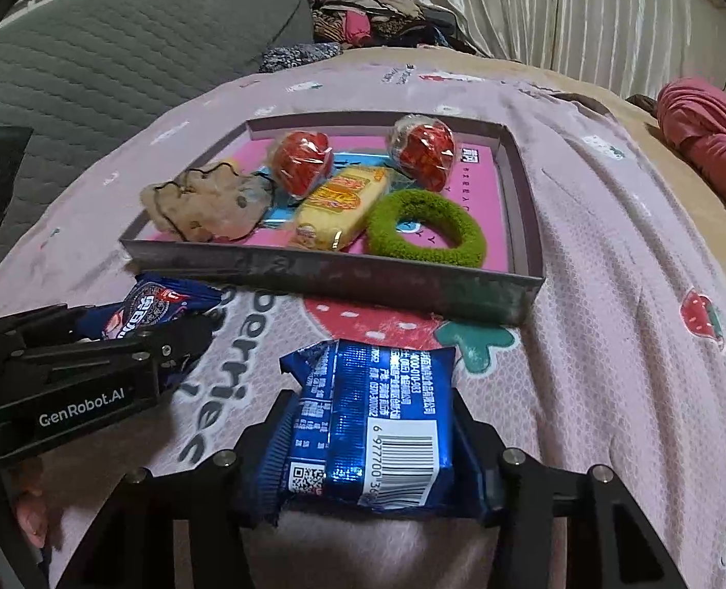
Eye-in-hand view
1. closer one? point (350, 565) / the tray at (353, 277)
point (350, 565)
2. How much distance separates the camera from point (186, 152)?
around 36.4 cm
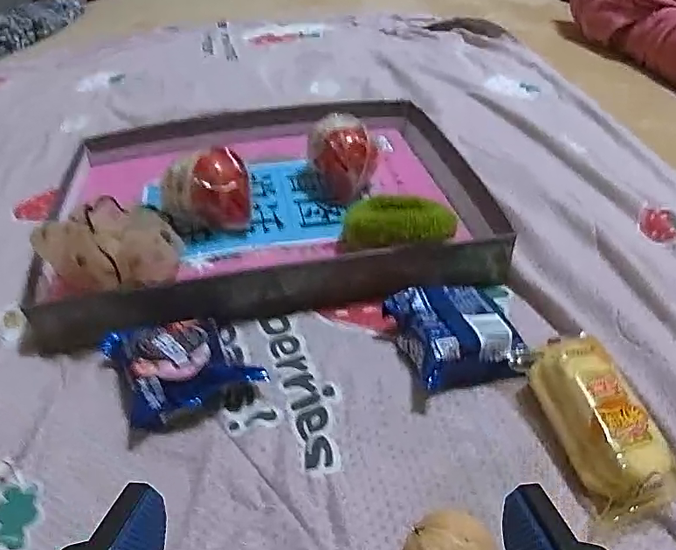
3. closer one? the yellow cake packet at (606, 431) / the tray at (279, 291)
the yellow cake packet
4. How much distance separates the camera from point (130, 287)?
around 28.9 cm
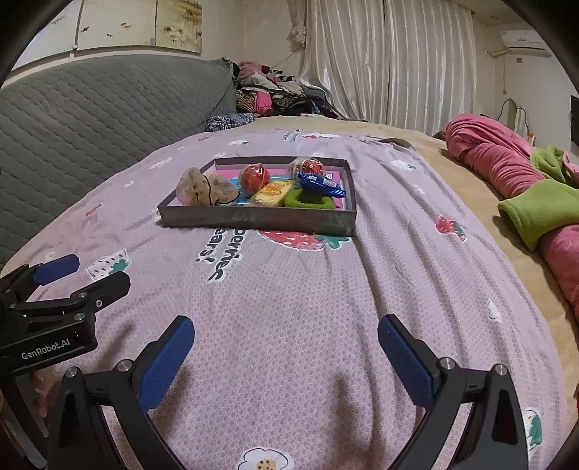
5. closer one? point (167, 319) / the yellow snack pack at (273, 190)
point (167, 319)
6. How much distance separates the camera from the blue wrapper at (322, 183)?
around 31.6 cm
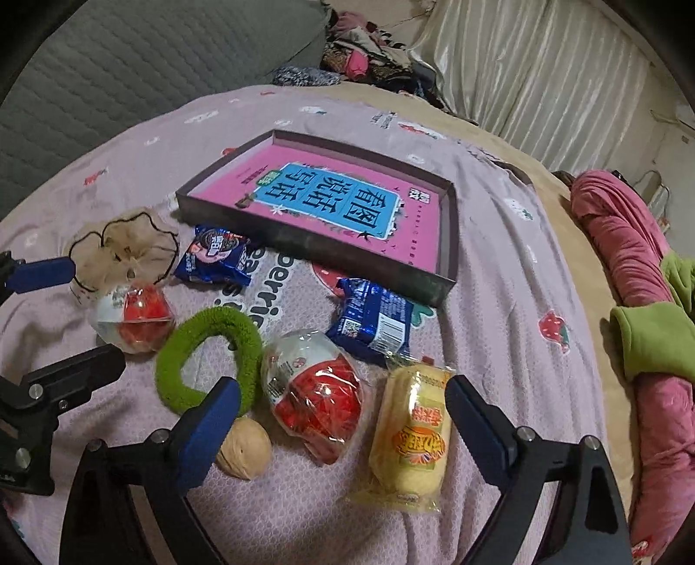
7. closer one? the pink book at (330, 195) / the walnut at (244, 451)
the walnut
8. How much distance separates the camera from the shallow dark box at (312, 237)?
around 23.0 cm
